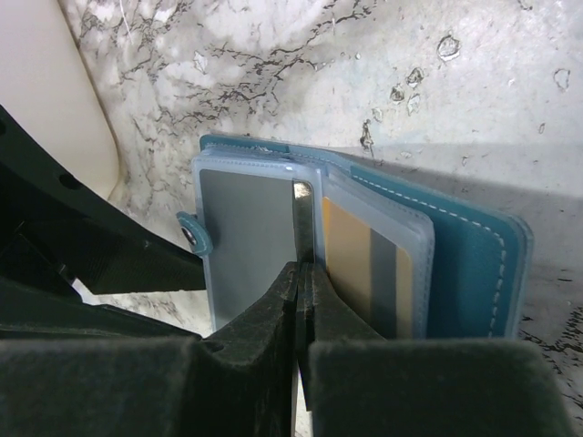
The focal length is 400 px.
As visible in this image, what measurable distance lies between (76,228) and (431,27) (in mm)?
159

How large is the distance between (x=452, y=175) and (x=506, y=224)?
23mm

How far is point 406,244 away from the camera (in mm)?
99

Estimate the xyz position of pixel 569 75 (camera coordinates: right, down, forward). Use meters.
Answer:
(0.060, -0.031, 0.080)

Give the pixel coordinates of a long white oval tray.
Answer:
(15, 82)

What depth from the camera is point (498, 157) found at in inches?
3.74

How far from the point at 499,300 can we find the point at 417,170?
43mm

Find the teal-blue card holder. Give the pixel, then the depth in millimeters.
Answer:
(471,264), 93 millimeters

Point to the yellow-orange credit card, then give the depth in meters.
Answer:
[342, 256], 0.128 meters

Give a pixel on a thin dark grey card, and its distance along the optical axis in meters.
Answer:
(301, 223), 0.149 meters

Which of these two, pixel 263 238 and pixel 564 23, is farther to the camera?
pixel 263 238

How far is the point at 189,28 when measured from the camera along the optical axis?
0.184 metres

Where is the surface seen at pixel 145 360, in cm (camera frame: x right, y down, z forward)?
(-1.2, 1.2, 3.4)

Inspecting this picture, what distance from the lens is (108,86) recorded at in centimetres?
27.1

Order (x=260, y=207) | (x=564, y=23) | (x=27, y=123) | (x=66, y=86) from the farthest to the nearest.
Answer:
(x=66, y=86), (x=27, y=123), (x=260, y=207), (x=564, y=23)

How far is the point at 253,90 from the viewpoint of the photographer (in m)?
0.160

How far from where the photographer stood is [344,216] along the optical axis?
12.4cm

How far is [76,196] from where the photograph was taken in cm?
17.5

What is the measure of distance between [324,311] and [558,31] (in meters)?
0.081

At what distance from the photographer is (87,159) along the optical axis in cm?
27.4

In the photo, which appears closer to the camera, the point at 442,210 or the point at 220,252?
the point at 442,210
